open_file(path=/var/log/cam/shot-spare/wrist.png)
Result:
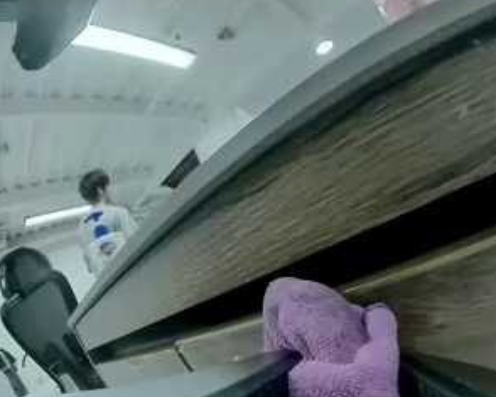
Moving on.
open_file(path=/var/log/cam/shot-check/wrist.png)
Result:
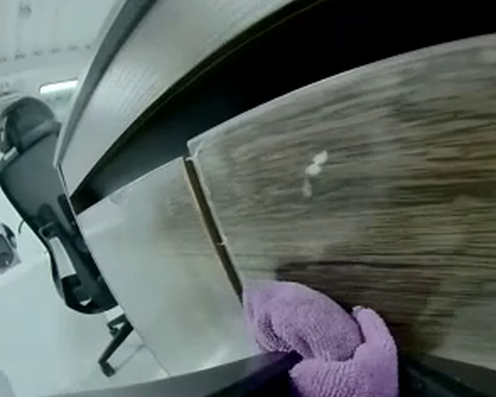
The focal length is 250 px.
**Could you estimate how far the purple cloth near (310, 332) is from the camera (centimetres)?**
about 7.0 cm

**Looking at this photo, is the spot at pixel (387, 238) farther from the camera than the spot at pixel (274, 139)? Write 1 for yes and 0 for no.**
0

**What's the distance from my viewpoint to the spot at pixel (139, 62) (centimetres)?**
about 14.1 cm

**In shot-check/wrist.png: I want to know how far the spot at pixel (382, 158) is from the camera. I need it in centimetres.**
about 7.0 cm

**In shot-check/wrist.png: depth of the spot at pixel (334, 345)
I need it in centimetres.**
about 6.4 cm

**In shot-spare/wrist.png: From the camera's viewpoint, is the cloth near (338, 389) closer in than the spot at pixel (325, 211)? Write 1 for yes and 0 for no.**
1

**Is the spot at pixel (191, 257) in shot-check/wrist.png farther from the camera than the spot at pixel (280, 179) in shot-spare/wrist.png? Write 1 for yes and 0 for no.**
1

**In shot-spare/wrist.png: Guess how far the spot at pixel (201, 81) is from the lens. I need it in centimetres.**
about 323.9 cm

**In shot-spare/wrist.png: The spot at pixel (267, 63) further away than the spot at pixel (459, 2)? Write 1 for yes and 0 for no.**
1

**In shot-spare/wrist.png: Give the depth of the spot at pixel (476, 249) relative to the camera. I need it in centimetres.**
about 6.9 cm

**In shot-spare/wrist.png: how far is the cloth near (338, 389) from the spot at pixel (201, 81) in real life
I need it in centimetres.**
about 356.7 cm

